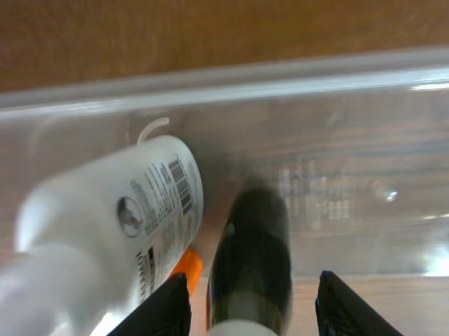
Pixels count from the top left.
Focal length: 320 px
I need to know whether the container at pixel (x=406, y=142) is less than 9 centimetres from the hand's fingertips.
no
